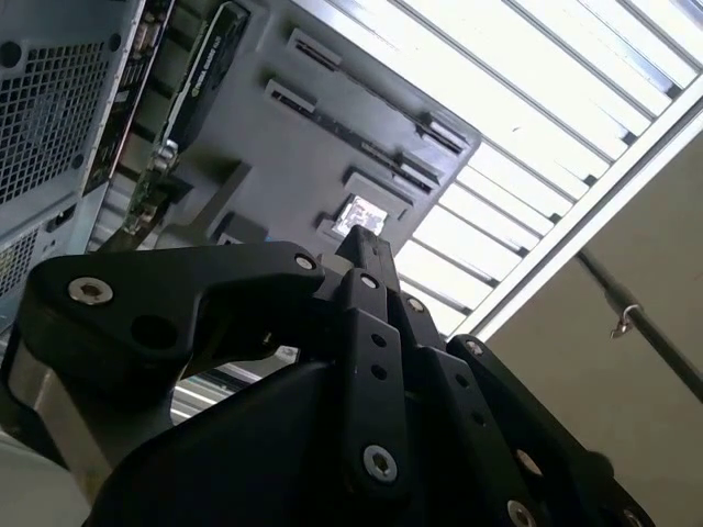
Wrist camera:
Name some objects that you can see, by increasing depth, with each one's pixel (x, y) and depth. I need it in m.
- silver computer case: [62, 63], 0.210 m
- gray plastic tray: [291, 102], 0.304 m
- small silver chip: [358, 211], 0.356 m
- dark metal rod: [618, 298], 0.536 m

